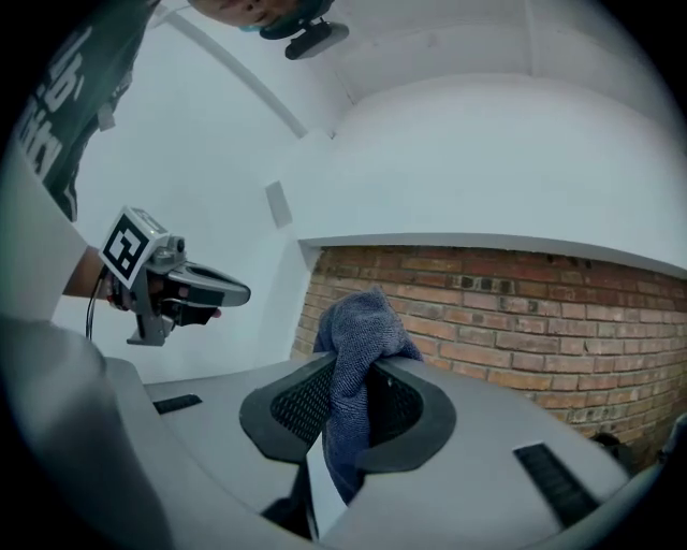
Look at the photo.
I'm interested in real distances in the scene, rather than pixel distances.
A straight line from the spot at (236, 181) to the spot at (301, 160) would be 41.1 cm long.
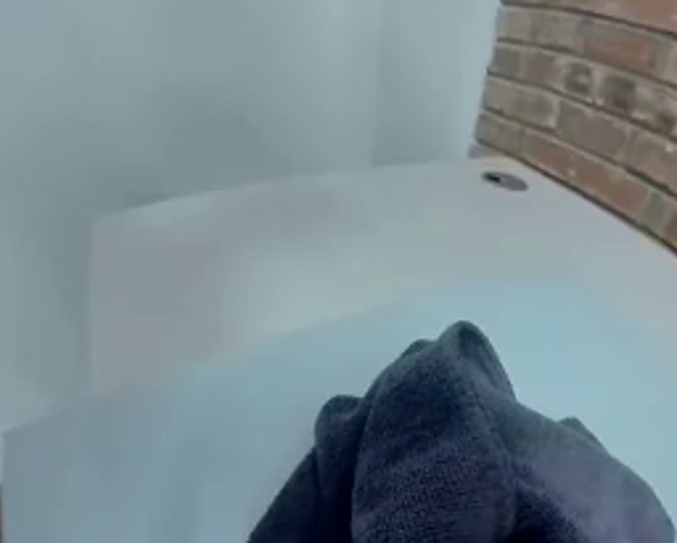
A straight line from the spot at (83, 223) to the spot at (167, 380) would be 44.5 cm long.
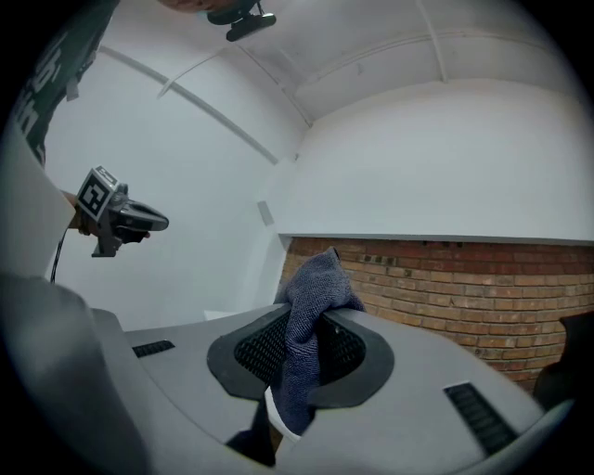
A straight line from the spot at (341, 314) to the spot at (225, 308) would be 115.1 cm long.
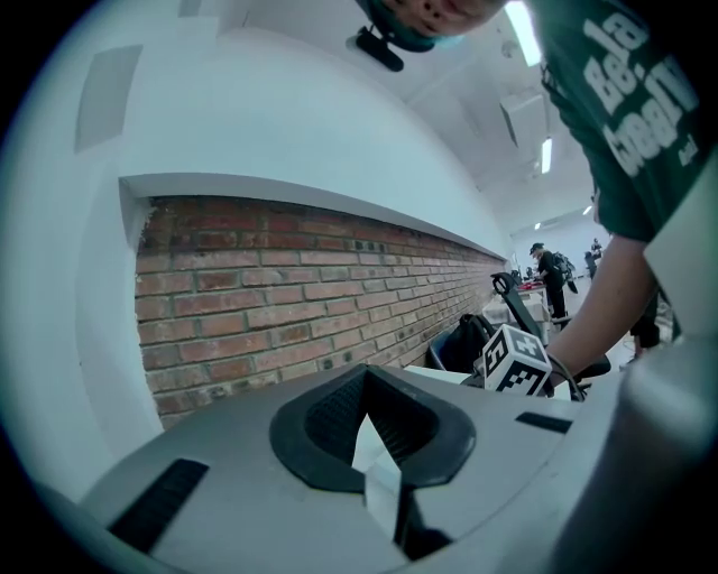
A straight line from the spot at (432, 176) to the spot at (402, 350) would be 116.3 cm long.
